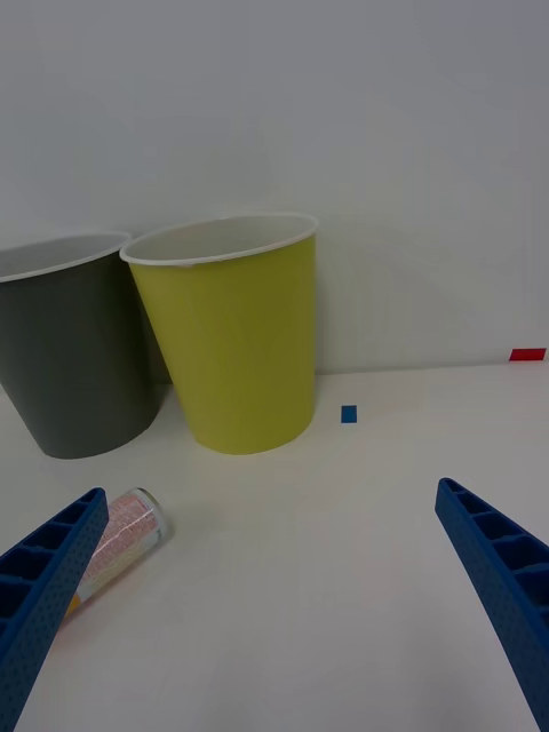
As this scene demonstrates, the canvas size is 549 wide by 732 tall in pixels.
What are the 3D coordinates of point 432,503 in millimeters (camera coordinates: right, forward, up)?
(150, 413, -124)

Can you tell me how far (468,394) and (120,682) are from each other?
0.476 meters

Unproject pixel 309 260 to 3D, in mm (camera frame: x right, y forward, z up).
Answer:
(39, 441, 107)

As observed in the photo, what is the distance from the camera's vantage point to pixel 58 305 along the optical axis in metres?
0.435

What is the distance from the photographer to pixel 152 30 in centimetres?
46.8

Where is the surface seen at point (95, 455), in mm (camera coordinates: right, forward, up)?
(-209, 537, -104)

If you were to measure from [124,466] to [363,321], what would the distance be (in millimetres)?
357

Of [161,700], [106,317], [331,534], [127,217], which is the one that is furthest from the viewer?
[127,217]

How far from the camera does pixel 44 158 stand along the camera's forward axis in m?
0.541

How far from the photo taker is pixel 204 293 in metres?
0.396

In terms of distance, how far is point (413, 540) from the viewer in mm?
381

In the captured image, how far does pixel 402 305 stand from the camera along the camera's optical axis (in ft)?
1.964

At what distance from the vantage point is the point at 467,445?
0.479 meters

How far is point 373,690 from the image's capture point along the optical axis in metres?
0.283

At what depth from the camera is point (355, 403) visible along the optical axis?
0.576 metres

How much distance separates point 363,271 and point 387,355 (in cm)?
12.8

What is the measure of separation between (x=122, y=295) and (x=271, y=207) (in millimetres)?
208

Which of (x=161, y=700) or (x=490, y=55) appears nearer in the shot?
(x=161, y=700)

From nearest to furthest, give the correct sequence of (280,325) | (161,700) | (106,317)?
(161,700)
(280,325)
(106,317)

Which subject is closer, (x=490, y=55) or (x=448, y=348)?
(x=490, y=55)

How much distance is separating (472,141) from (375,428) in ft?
1.119

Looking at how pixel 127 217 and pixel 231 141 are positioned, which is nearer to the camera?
pixel 231 141

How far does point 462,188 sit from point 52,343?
48.8 centimetres
